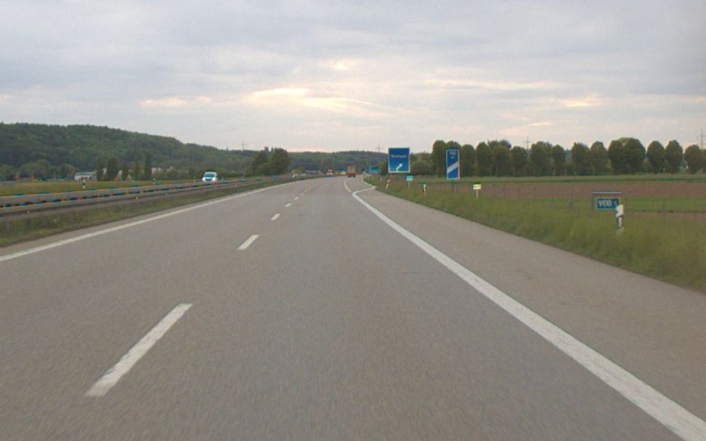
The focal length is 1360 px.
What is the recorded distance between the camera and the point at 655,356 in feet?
37.7

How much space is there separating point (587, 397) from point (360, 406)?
162 cm

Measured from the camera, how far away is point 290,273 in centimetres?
2043

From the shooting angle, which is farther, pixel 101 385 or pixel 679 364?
pixel 679 364

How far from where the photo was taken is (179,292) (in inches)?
667

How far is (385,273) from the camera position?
67.0ft

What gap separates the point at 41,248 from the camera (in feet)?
84.2

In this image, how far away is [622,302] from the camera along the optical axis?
16.3 metres

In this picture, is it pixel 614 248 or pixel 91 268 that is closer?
pixel 91 268

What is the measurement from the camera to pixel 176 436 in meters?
7.82

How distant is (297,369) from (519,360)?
75.1 inches

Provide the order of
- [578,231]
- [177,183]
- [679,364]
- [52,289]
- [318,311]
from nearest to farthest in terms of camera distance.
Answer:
[679,364]
[318,311]
[52,289]
[578,231]
[177,183]

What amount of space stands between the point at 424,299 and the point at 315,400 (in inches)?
288

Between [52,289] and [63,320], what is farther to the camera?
[52,289]

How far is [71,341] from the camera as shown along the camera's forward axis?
12040mm

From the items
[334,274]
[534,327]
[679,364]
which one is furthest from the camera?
[334,274]

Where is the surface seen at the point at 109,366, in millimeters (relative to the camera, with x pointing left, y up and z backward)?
(1873, -1067, -10490)

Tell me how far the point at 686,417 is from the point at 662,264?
1370cm

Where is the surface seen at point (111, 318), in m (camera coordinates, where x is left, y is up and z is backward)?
(2.45, -0.95, -13.84)

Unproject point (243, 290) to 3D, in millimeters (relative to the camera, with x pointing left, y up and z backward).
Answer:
(1385, -845, -17193)

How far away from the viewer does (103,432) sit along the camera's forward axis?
7.89m

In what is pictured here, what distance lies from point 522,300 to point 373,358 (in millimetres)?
5469

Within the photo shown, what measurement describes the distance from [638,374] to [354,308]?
5366mm
